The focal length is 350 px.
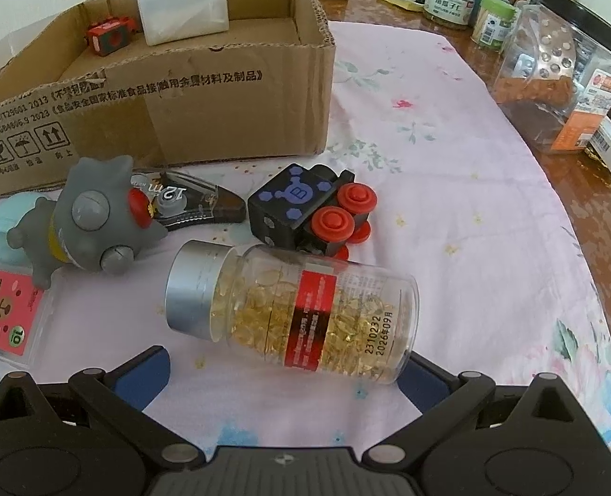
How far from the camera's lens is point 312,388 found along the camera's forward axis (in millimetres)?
140

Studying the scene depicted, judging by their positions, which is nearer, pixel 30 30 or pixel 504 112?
pixel 504 112

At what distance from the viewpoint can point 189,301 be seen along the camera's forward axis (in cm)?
11.8

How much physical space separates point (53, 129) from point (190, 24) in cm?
19.3

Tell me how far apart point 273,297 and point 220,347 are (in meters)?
0.048

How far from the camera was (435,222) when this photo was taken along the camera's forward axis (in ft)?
0.639

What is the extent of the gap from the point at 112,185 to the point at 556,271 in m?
0.254

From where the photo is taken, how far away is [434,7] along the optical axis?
0.391 metres

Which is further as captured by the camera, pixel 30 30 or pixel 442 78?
pixel 30 30

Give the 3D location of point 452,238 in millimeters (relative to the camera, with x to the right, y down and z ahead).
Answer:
(85, -6, 189)

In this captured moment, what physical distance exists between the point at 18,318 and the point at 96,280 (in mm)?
50

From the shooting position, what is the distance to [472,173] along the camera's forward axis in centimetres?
22.2

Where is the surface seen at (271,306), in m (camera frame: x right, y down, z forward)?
(-0.011, 0.020, 0.116)

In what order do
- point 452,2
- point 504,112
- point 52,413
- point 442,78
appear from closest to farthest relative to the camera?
point 52,413
point 504,112
point 442,78
point 452,2

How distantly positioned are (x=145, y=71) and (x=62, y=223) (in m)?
0.082

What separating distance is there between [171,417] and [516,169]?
27.7 cm

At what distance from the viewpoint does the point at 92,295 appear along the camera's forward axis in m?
0.153

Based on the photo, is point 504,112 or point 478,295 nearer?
point 478,295

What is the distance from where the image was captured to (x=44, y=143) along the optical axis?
16.1 cm

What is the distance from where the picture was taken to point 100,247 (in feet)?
0.443

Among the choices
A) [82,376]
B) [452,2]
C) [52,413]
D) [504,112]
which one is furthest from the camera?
[452,2]

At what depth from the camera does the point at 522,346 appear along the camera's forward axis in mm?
155

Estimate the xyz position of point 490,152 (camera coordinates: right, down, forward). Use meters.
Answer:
(0.145, -0.076, 0.239)
